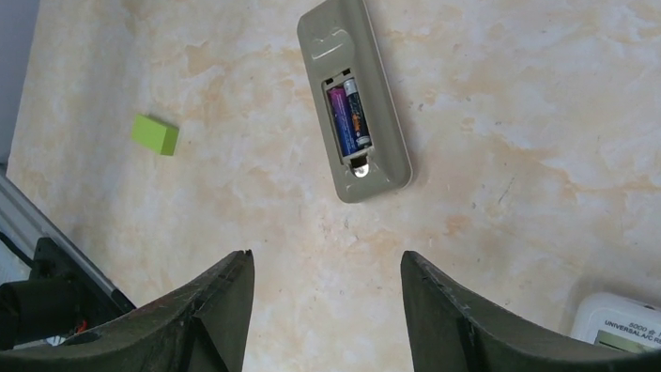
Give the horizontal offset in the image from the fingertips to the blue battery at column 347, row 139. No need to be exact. Right 12 mm
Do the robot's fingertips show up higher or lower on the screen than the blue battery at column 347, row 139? Lower
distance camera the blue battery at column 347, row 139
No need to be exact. Roughly 249 mm
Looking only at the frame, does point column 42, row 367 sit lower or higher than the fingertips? Lower
